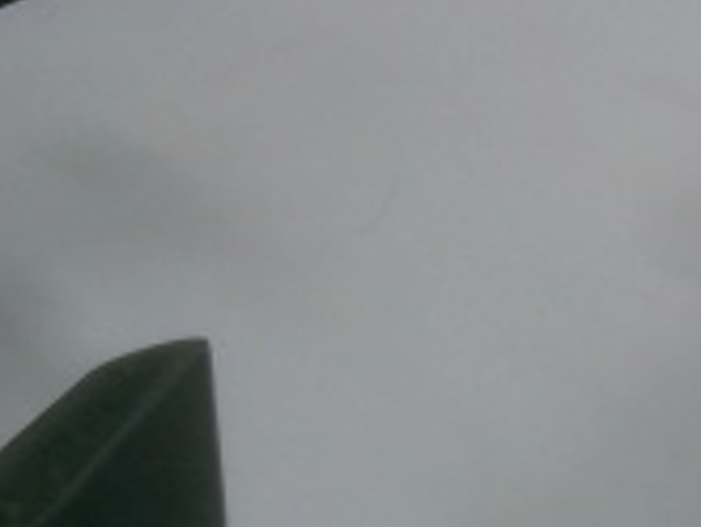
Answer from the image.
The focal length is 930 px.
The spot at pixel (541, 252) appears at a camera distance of 28 centimeters.
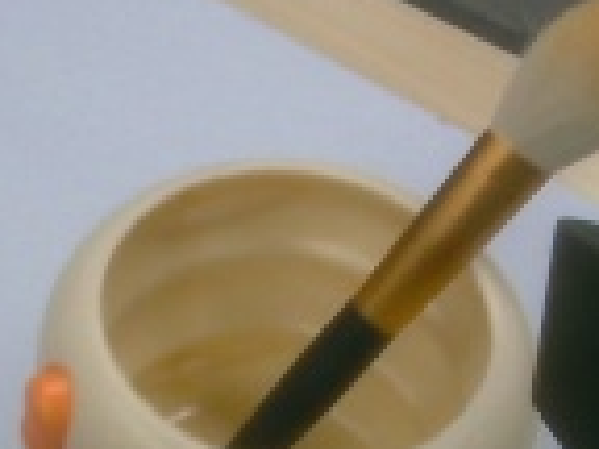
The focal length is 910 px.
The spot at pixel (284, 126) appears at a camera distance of 39 centimeters.
